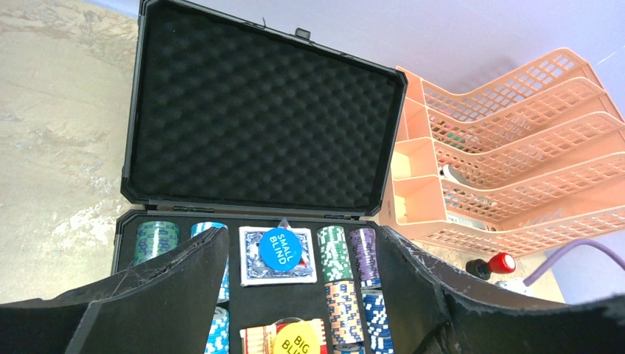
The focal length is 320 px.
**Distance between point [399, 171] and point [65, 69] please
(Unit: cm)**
roughly 52.9 centimetres

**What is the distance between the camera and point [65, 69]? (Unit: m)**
About 0.408 metres from the camera.

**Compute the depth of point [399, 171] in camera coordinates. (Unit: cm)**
Depth: 59.0 centimetres.

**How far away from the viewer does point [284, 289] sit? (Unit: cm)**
I'd estimate 35.6 centimetres.

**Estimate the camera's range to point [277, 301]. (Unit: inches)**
About 13.6 inches.

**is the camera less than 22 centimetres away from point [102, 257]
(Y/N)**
N

